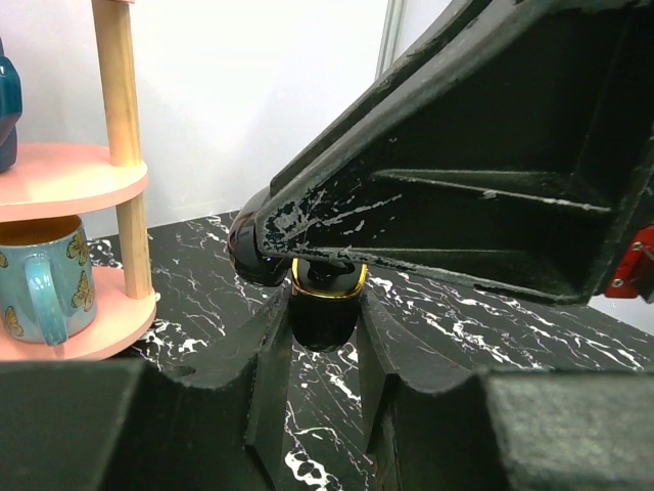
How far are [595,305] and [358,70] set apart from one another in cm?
67.2

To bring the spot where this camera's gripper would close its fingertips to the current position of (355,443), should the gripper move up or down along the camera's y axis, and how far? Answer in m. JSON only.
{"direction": "down", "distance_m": 0.168}

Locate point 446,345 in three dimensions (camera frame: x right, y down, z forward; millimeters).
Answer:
(157, 128, 531)

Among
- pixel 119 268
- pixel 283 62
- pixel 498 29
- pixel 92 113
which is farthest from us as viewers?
pixel 283 62

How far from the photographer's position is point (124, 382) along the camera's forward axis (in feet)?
0.107

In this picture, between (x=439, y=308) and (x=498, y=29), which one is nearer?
(x=498, y=29)

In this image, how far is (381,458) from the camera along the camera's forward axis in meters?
0.076

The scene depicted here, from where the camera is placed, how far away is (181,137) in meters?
0.686

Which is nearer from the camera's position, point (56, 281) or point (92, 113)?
point (56, 281)

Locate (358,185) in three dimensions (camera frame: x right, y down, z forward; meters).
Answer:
(0.007, -0.015, 0.092)

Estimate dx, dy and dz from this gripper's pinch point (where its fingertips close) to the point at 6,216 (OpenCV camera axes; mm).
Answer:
(-251, -45, 160)

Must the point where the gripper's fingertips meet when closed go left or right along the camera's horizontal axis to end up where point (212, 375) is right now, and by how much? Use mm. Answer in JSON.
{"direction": "left", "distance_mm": 19}

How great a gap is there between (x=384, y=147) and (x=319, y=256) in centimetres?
3.2

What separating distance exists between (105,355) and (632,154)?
46.5cm

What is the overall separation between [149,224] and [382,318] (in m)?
0.691

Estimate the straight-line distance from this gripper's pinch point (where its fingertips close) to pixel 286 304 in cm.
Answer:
2.7

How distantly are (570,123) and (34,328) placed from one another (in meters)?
0.465

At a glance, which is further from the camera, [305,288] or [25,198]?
[25,198]

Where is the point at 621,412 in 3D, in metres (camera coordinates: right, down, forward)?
(0.023, 0.013, 0.031)

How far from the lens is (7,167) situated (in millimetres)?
359

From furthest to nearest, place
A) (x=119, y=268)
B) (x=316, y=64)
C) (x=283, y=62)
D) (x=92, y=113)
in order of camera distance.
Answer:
(x=316, y=64) → (x=283, y=62) → (x=92, y=113) → (x=119, y=268)

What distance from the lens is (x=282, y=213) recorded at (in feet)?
0.321

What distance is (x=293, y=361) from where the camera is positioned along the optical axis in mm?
469

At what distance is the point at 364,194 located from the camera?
0.305 feet

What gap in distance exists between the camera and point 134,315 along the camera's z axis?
1.505ft

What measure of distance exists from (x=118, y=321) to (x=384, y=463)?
44.9 centimetres

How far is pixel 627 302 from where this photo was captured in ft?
2.151
